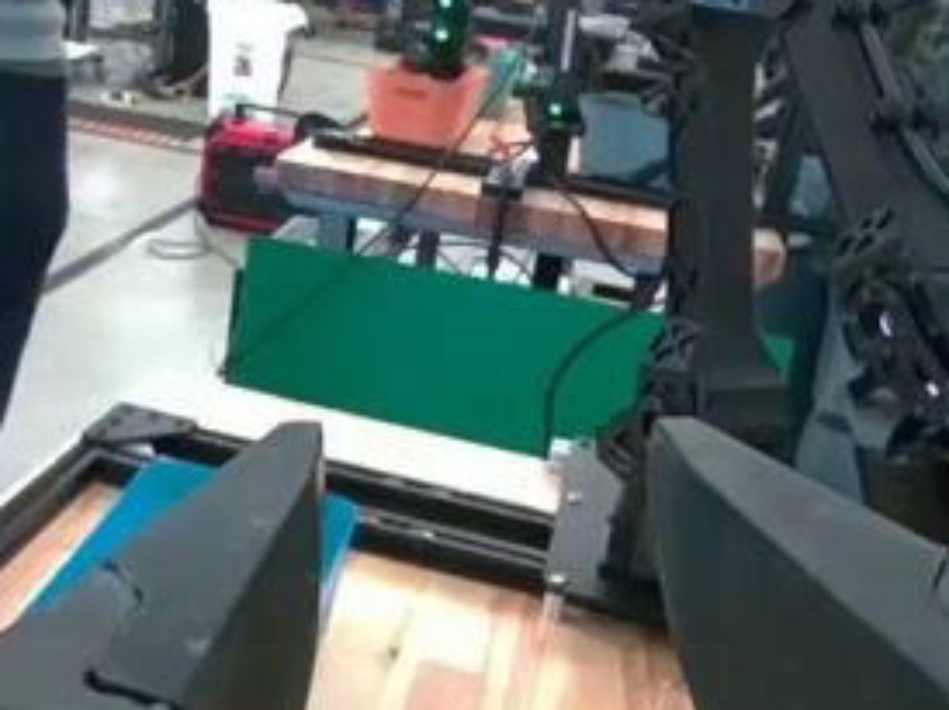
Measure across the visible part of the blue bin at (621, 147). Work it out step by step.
Real size ≈ 14.2 cm
Edge pixels: (623, 95), (623, 181)
Size in pixels = 181 - 95 = 86 px
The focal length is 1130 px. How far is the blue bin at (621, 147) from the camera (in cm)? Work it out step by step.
Depth = focal length * real size / size in pixels = 1130 * 14.2 / 86 = 186.6 cm
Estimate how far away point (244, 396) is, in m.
0.876
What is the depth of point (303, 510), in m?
0.087
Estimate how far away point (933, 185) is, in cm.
52.6
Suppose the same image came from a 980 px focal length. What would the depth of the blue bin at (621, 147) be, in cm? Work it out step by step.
Depth = focal length * real size / size in pixels = 980 * 14.2 / 86 = 161.8 cm
